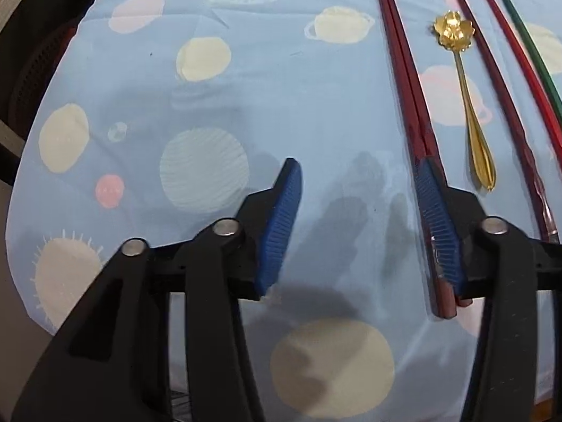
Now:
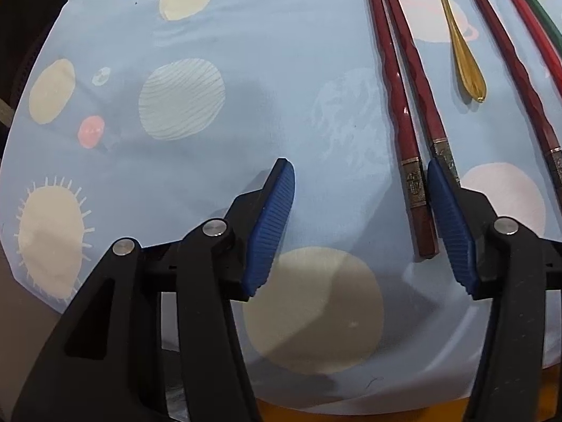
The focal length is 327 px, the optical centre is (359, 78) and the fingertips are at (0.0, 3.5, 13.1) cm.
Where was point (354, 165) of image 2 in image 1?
[374, 245]
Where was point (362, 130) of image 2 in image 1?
[381, 213]
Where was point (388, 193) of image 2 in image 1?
[405, 271]
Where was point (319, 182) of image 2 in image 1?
[340, 258]
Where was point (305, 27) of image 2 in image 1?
[328, 103]
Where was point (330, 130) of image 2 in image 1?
[352, 212]
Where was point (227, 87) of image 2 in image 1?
[250, 163]
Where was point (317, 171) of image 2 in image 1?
[338, 248]
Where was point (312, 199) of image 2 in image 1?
[331, 271]
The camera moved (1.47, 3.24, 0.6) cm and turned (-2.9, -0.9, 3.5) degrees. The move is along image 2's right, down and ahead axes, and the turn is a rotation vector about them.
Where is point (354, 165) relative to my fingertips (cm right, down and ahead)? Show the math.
Same point in image 1: (374, 245)
Lens distortion: too large to triangulate
Depth ≈ 12.9 cm
Right of the camera = (x - centre x) × depth / focal length = (354 - 359) × 12.9 / 327 = -0.2 cm
Down from the camera = (y - centre y) × depth / focal length = (165 - 78) × 12.9 / 327 = 3.4 cm
Offset = (right, down, depth) - fingertips = (-0.2, 3.4, 12.9) - (0.0, 3.5, 13.1) = (-0.2, -0.1, -0.2) cm
Between the fingers? yes
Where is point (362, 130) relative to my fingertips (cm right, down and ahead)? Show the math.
Same point in image 1: (381, 213)
Lens distortion: too large to triangulate
Depth ≈ 13.8 cm
Right of the camera = (x - centre x) × depth / focal length = (362 - 359) × 13.8 / 327 = 0.1 cm
Down from the camera = (y - centre y) × depth / focal length = (130 - 78) × 13.8 / 327 = 2.2 cm
Offset = (right, down, depth) - fingertips = (0.1, 2.2, 13.8) - (0.0, 3.5, 13.1) = (0.1, -1.3, 0.7) cm
Between the fingers? maybe
